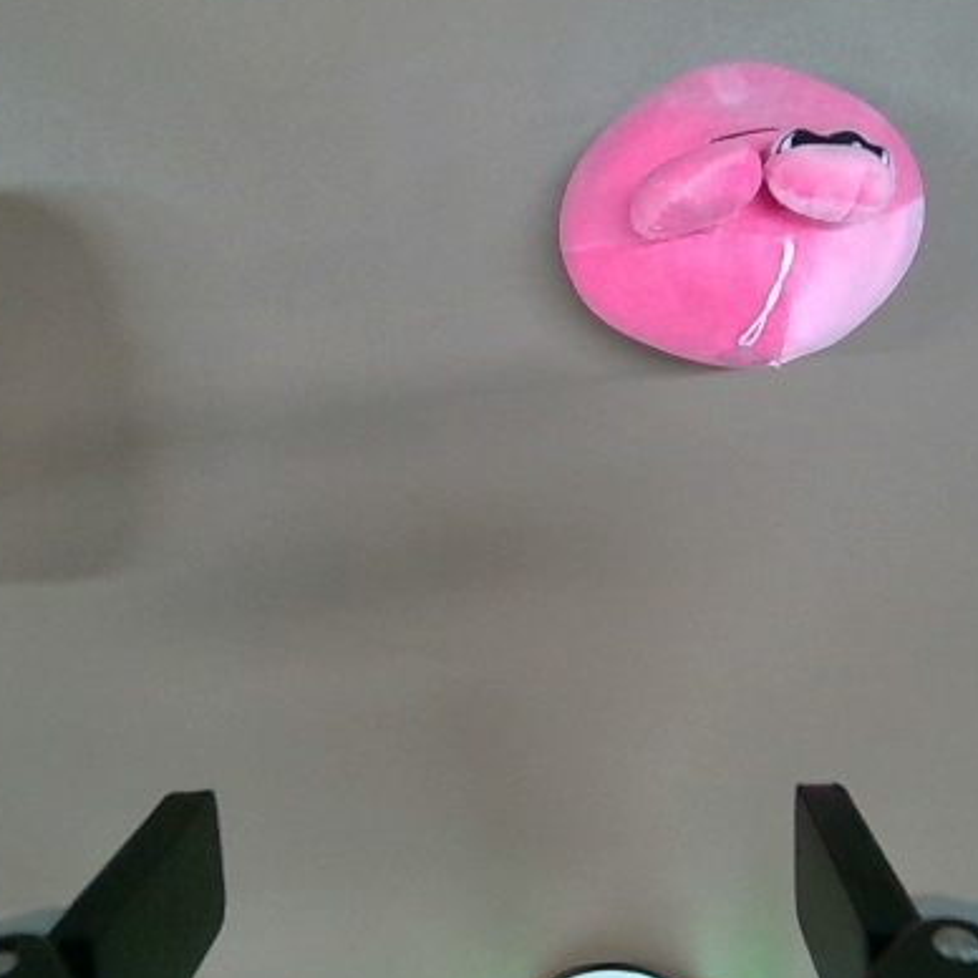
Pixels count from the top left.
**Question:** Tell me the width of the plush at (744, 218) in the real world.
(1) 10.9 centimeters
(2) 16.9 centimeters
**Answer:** 2

